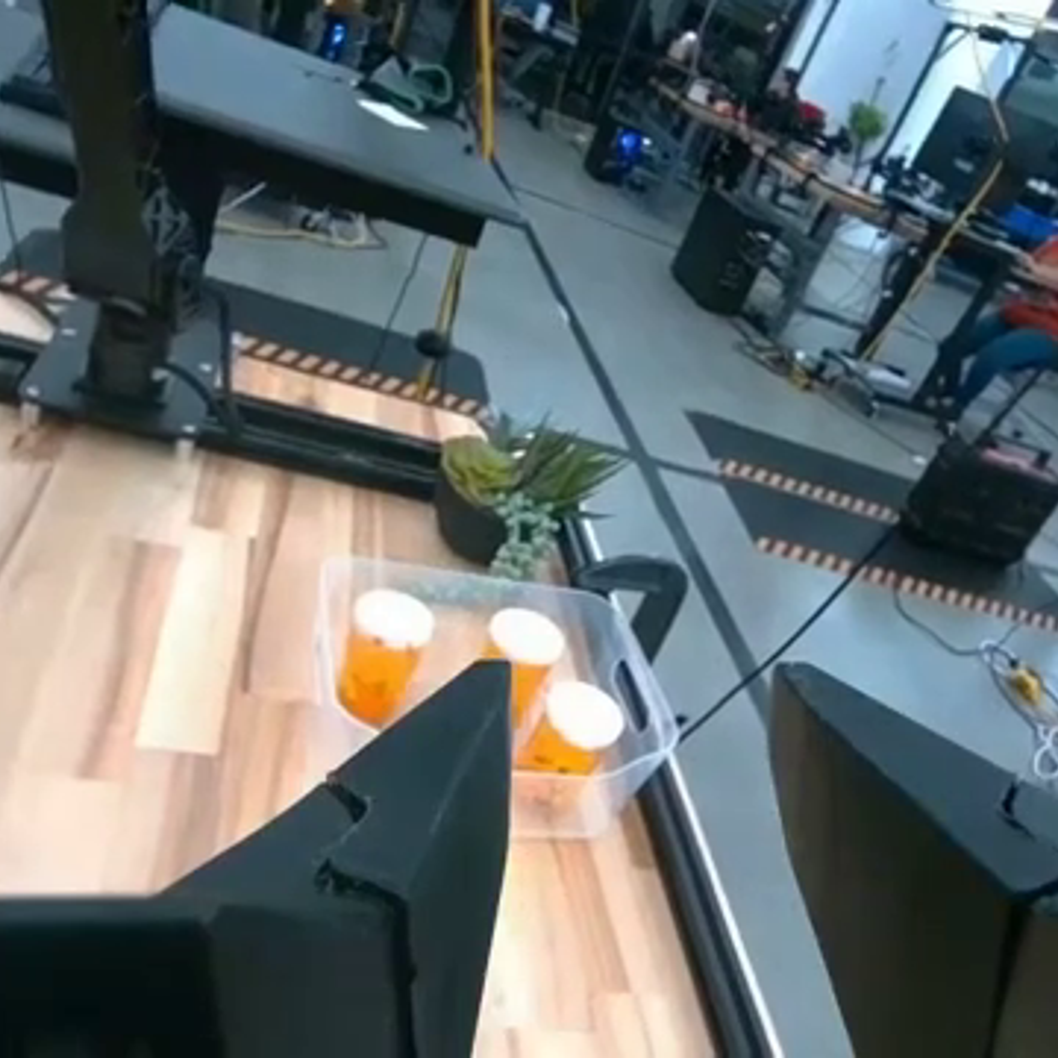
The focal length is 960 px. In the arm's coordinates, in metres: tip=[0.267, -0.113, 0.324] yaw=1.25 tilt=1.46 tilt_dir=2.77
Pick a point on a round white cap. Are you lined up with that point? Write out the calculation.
Round white cap: at (580, 709)
Going straight down, the gripper lands: below the image
Gap right in the image ≈ 0.102 m
Gap up in the image ≈ 0.344 m
Image right, in the arm's axes = (cos(yaw), sin(yaw)) = (cos(1.25), sin(1.25)) = (0.315, 0.949)
Image up, in the arm's axes = (-sin(yaw), cos(yaw)) = (-0.949, 0.315)
Move = gap right × image right + gap up × image up = 0.102 × (0.315, 0.949) + 0.344 × (-0.949, 0.315) = (-0.294, 0.205) m
Target = tip + move = (0.267, -0.113) + (-0.294, 0.205) = (-0.027, 0.092) m
Distance to move = √((-0.294)² + 0.205²) = 0.358 m
Lined up (within 0.02 m)? 0.358 ≥ 0.02, so no
